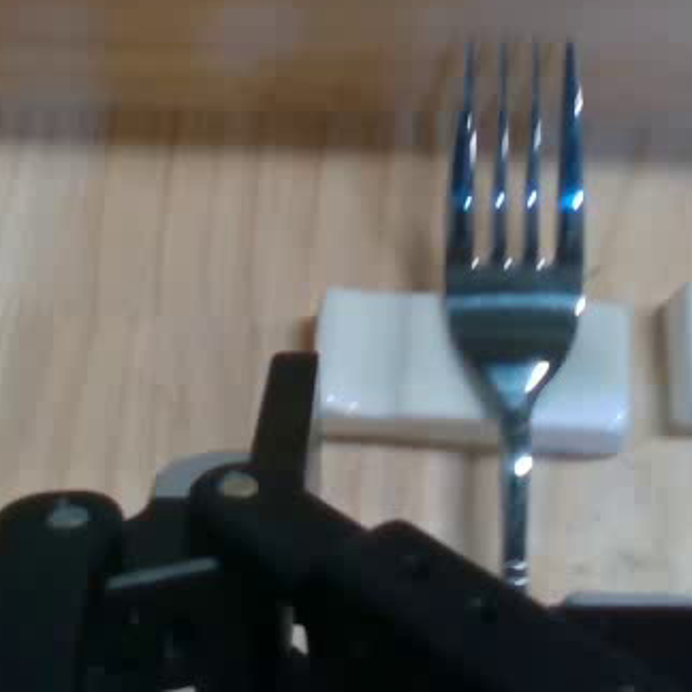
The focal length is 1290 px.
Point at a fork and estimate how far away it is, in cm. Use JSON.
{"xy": [515, 312], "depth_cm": 29.7}
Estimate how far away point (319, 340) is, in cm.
30.4
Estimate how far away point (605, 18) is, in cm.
30.0
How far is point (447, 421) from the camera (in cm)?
29.7
